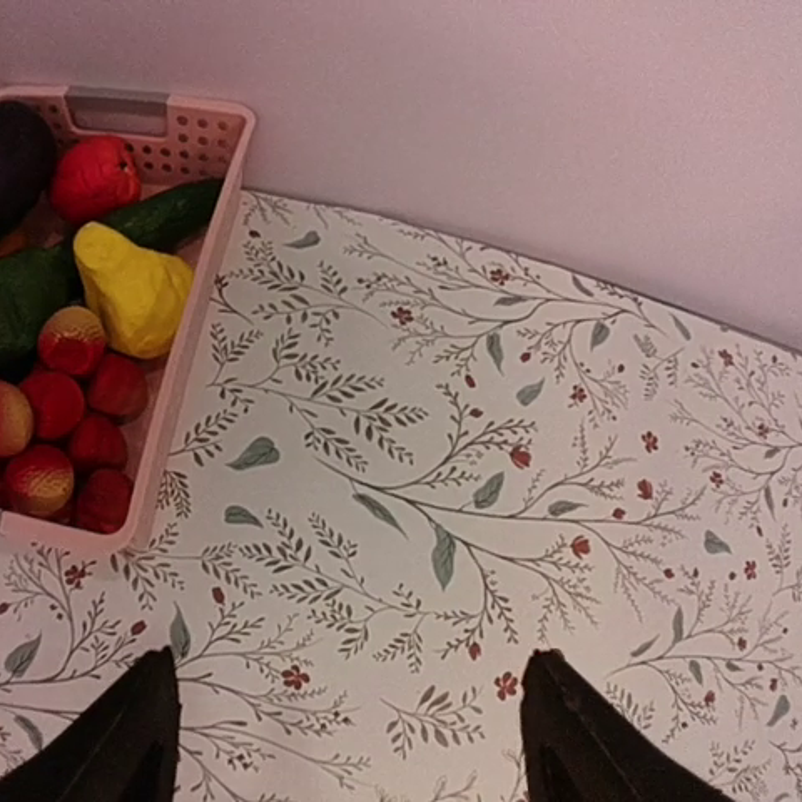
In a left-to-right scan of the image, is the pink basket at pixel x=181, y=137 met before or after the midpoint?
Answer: Before
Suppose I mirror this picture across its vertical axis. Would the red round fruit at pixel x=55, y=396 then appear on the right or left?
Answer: Right
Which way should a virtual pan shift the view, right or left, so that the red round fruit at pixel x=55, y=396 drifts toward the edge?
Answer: Right
